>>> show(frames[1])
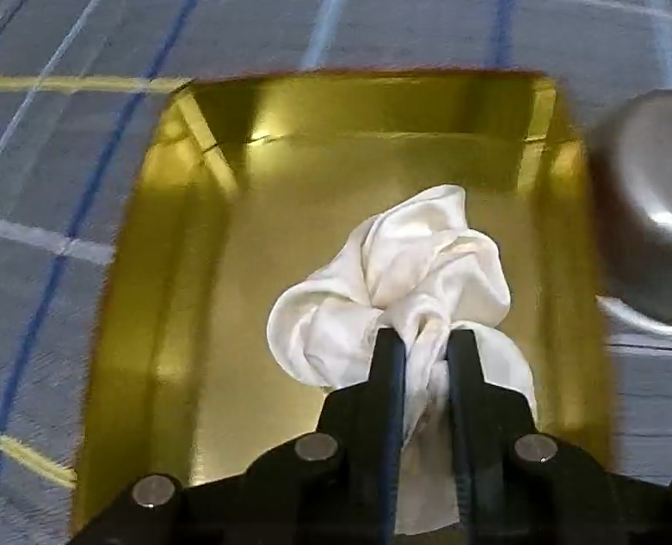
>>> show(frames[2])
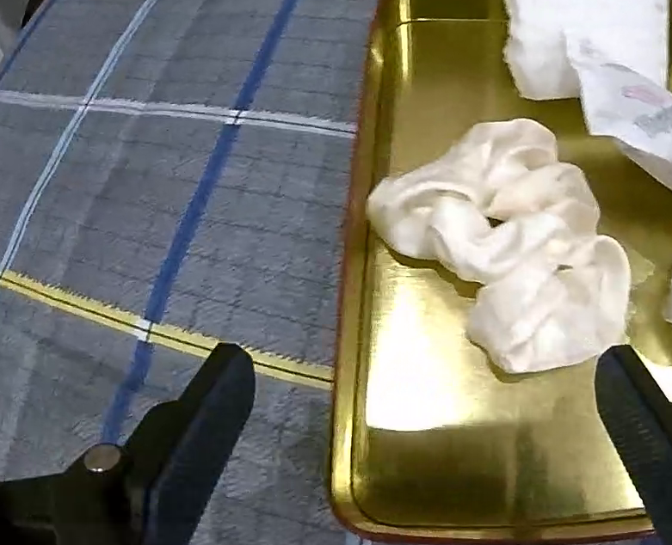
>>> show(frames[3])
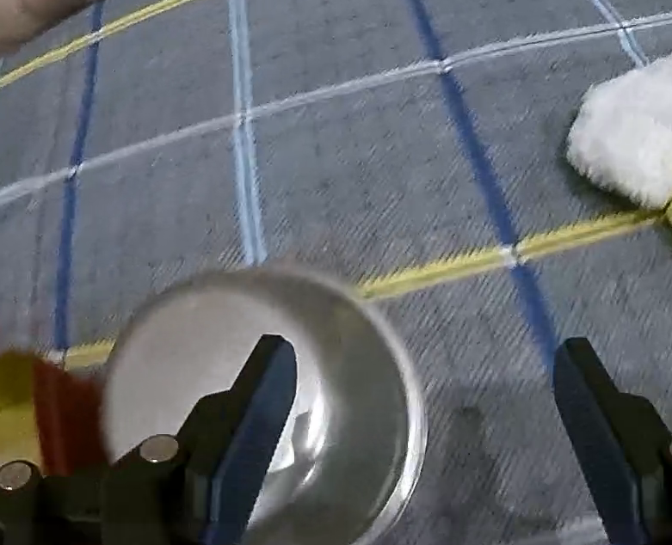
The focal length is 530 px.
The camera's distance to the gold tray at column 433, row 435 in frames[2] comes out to 0.180 m.
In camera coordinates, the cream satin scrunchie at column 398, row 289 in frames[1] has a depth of 0.136 m.
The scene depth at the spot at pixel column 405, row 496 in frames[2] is 0.174 m.
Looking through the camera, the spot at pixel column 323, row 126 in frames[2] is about 0.237 m away.
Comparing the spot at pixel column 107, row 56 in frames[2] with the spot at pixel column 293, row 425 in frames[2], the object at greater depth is the spot at pixel column 107, row 56 in frames[2].
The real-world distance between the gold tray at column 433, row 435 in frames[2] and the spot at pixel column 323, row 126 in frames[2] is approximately 0.144 m.
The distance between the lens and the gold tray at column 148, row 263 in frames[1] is 0.213 m.
